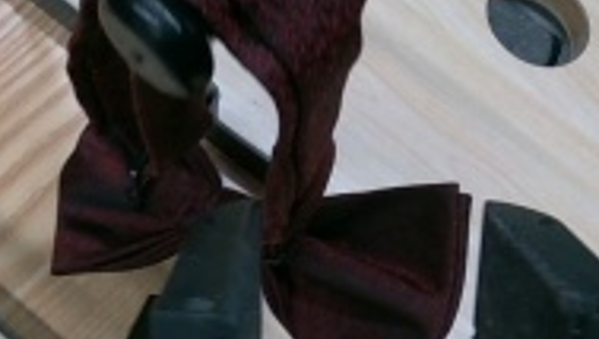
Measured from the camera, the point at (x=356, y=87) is 29.2 cm away.
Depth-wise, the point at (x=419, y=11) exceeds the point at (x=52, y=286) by 7.7 cm.
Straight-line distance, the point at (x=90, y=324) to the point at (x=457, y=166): 15.6 cm.
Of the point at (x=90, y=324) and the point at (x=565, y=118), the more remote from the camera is the point at (x=565, y=118).
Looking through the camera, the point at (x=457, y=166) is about 28.5 cm away.
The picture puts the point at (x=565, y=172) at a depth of 29.1 cm.
